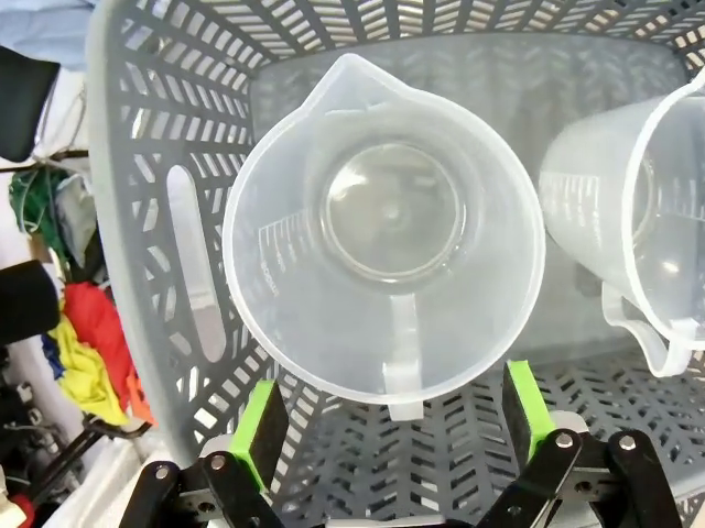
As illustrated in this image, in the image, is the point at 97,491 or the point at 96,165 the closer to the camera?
the point at 96,165

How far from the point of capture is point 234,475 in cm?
8.8

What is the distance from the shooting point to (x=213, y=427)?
0.154 metres

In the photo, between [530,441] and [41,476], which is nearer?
[530,441]

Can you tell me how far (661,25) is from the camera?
145 millimetres

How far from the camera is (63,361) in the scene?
1079mm

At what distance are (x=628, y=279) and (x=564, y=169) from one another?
0.074m

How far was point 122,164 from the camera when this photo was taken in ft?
0.377

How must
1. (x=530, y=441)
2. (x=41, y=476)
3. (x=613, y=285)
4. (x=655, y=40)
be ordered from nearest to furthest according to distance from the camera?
(x=530, y=441) < (x=613, y=285) < (x=655, y=40) < (x=41, y=476)

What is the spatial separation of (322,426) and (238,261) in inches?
5.17

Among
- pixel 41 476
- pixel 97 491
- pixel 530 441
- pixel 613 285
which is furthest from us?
pixel 97 491

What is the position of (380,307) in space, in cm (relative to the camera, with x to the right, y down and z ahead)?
(1.1, 1.7, 18.6)

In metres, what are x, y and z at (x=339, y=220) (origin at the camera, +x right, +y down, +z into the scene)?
(-0.008, -0.025, 0.202)

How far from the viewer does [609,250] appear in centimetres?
11.6

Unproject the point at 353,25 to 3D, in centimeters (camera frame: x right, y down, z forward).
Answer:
(-0.2, -12.1, 17.2)

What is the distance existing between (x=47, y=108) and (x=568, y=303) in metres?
1.749

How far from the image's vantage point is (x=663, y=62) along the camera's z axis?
172 millimetres

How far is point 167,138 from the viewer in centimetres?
14.0

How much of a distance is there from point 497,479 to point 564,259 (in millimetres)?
131

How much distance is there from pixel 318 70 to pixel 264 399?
17.4cm

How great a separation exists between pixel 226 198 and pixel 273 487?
0.142 m

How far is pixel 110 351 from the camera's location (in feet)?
3.588
